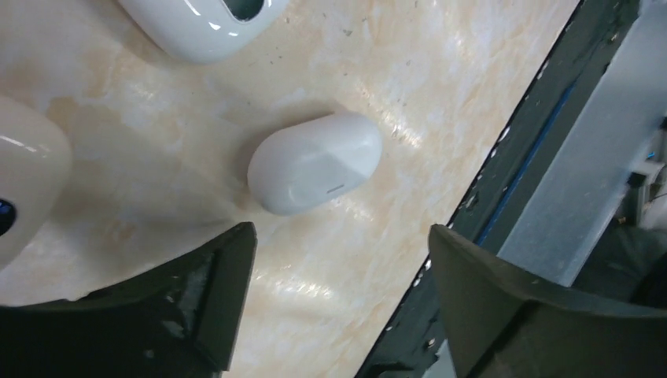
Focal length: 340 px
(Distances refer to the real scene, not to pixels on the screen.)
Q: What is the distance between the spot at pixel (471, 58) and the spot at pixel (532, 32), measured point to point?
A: 78 mm.
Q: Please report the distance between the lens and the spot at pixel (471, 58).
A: 219 mm.
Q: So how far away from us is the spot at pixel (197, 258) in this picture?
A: 100 mm.
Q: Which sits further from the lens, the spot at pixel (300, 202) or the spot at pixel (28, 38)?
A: The spot at pixel (300, 202).
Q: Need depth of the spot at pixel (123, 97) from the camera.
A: 110 mm.
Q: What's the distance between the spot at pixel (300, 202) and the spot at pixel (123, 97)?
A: 71 mm.
